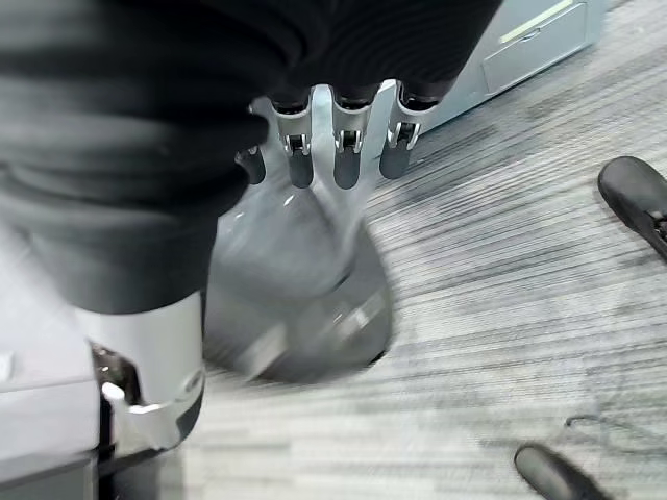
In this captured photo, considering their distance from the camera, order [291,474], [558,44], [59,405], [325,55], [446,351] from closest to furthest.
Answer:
[325,55] → [558,44] → [446,351] → [291,474] → [59,405]

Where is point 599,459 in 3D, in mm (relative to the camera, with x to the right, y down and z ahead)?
(404, 281, 466)

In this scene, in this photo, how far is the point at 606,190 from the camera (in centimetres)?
47.9

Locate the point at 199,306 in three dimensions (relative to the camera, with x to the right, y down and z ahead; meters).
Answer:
(-0.025, 0.009, 0.071)

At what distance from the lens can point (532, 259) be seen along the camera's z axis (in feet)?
1.772

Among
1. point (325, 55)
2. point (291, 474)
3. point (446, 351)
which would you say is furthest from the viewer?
point (291, 474)

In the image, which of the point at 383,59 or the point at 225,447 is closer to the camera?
the point at 383,59

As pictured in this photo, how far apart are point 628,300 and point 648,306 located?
2.3cm

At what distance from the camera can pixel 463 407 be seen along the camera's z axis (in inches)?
22.53

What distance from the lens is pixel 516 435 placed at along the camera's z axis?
0.526 m

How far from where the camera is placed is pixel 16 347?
1.002 m

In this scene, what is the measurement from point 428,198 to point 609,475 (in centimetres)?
50.9

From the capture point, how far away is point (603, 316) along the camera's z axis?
19.04 inches

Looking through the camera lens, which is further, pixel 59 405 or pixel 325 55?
pixel 59 405

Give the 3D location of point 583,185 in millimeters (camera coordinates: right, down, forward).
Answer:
(413, -122, 513)

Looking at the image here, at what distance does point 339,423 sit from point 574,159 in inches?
25.60

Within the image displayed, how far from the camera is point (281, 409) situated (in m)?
0.806

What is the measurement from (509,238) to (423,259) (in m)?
0.147

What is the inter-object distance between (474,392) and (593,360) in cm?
17.7

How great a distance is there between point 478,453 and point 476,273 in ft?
0.994

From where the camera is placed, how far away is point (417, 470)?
0.603 metres

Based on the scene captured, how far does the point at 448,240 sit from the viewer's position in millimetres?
618

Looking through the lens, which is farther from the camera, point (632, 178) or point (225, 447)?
point (225, 447)
